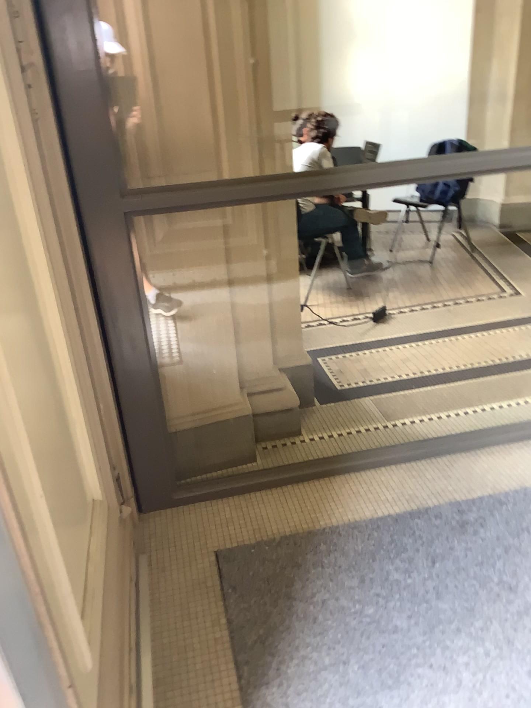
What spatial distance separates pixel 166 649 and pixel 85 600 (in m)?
0.61

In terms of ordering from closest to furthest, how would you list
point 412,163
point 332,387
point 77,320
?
1. point 77,320
2. point 412,163
3. point 332,387

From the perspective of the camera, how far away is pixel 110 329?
74.8 inches

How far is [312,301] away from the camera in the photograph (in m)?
4.05

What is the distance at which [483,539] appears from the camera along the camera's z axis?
1.98 meters

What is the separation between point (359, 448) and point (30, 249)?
1671mm

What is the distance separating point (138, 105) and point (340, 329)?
2.10m

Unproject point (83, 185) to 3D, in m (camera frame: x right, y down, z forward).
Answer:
(-0.53, -0.48, 1.71)

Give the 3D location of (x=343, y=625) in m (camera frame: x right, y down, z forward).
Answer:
(0.22, 0.80, 1.71)

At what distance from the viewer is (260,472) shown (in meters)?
2.37

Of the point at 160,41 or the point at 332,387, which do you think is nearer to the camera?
the point at 160,41

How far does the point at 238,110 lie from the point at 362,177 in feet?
1.98

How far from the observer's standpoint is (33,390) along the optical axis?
1017 mm

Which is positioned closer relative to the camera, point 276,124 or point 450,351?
point 276,124

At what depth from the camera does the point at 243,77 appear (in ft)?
6.99

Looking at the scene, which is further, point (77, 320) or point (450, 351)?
point (450, 351)

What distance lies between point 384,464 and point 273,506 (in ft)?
1.64

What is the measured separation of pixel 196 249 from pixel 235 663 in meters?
1.34

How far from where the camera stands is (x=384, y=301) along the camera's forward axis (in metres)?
4.03

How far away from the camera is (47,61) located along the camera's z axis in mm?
1572

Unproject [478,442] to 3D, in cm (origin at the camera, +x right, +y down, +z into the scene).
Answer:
(89, 38, 246)

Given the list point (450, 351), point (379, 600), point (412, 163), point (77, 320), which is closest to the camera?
point (77, 320)

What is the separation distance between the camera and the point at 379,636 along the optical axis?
167 cm
